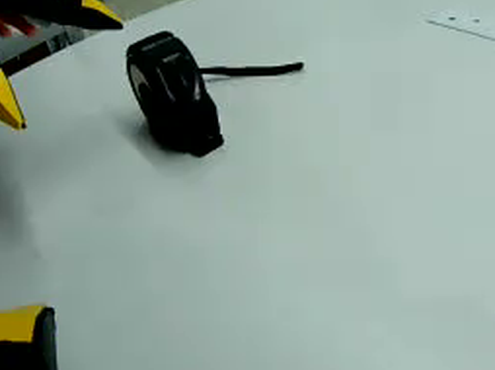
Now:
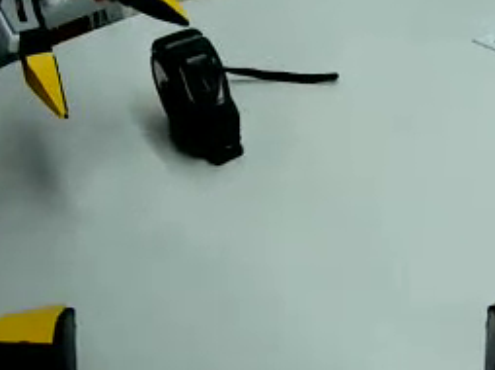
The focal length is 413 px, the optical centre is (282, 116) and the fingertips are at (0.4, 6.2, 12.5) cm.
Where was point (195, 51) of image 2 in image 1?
[170, 51]
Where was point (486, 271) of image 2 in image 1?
[475, 253]
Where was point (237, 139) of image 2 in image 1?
[217, 130]
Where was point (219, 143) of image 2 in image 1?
[200, 135]
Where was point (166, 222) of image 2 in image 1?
[154, 220]
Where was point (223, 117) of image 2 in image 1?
[201, 112]
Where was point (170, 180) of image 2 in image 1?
[156, 177]
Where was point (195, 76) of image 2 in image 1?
[173, 74]
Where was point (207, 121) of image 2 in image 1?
[187, 118]
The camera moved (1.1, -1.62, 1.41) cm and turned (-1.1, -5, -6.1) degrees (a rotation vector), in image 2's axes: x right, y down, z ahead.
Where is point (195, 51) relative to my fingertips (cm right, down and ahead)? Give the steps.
Same point in image 1: (170, 51)
Lens distortion: too large to triangulate
Depth by eye: about 30.7 cm
Right of the camera: about -6.6 cm
Down from the camera: about -5.0 cm
From the fingertips = (right, down, depth) - fingertips = (-6.6, -5.0, 30.7) - (0.4, 6.2, 12.5) = (-7.0, -11.2, 18.2) cm
If I closed now, would that point be between the fingertips? no
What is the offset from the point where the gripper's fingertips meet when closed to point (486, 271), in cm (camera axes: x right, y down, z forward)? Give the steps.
Same point in image 1: (475, 253)
Lens distortion: too large to triangulate
Depth by eye: about 21.0 cm
Right of the camera: about 12.0 cm
Down from the camera: about 9.1 cm
From the fingertips = (right, down, depth) - fingertips = (12.0, 9.1, 21.0) - (0.4, 6.2, 12.5) = (11.6, 2.9, 8.5) cm
If I closed now, would that point be between the fingertips? no
